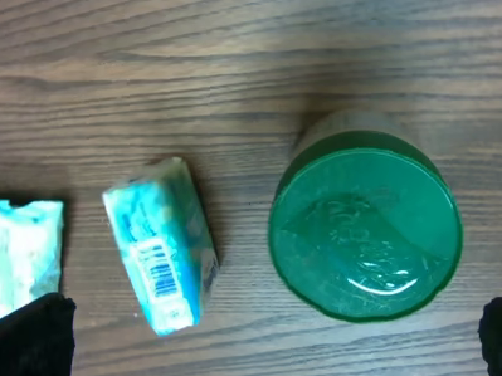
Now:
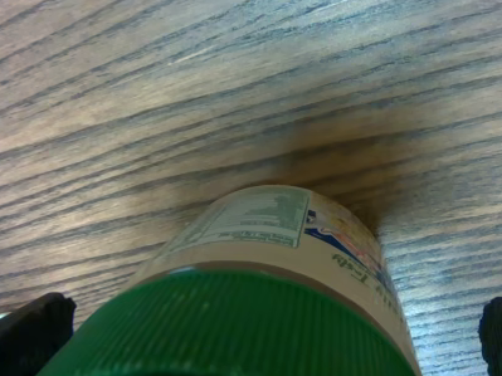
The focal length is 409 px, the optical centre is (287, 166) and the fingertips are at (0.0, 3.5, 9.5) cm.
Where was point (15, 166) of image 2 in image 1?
[207, 67]
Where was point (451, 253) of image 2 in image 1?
[458, 171]
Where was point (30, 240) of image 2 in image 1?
[204, 115]
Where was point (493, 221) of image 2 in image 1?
[488, 158]
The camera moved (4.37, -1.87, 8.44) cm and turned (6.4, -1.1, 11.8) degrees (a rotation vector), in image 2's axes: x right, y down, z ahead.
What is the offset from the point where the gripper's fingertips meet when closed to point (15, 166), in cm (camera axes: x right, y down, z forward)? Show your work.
Same point in image 1: (207, 67)
Lens distortion: small
Without the rotation = (207, 67) rotated by (-6.4, 1.1, -11.8) degrees = (203, 131)
Parallax in x = 203 - 15 = 188 px
Pixels from centre = 203 - 287 = -84 px
Depth = (focal length * move right - pixels from centre * move ahead) / parallax = (409 * 4.37 - (-84) * 8.44) / 188 = (1787.33 - (-708.96)) / 188 = 2496.29 / 188 = 13.3 cm
Right of the camera = (x - centre x) * depth / focal length = (15 - 287) * 13.3 / 409 = -8.8 cm
Down from the camera = (y - centre y) * depth / focal length = (166 - 166) * 13.3 / 409 = 0.0 cm
Offset = (right, down, depth) - fingertips = (-8.8, 0.0, 13.3) - (0.0, 3.5, 9.5) = (-8.8, -3.5, 3.8) cm
Would closing now pinch that exact spot? no
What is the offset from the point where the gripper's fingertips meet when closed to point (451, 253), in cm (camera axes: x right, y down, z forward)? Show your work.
Same point in image 1: (458, 171)
Lens distortion: small
Without the rotation = (458, 171) rotated by (-6.4, 1.1, -11.8) degrees = (470, 180)
Parallax in y = 180 - 253 = -73 px
Pixels from centre = 180 - 166 = 14 px
Depth = (focal length * move down - pixels from centre * move ahead) / parallax = (409 * (-1.87) - 14 * 8.44) / (-73) = (-764.83 - 118.16) / (-73) = -882.99 / (-73) = 12.1 cm
Right of the camera = (x - centre x) * depth / focal length = (451 - 287) * 12.1 / 409 = 4.9 cm
Down from the camera = (y - centre y) * depth / focal length = (253 - 166) * 12.1 / 409 = 2.6 cm
Offset = (right, down, depth) - fingertips = (4.9, 2.6, 12.1) - (0.0, 3.5, 9.5) = (4.9, -0.9, 2.6) cm
Would closing now pinch that exact spot? no
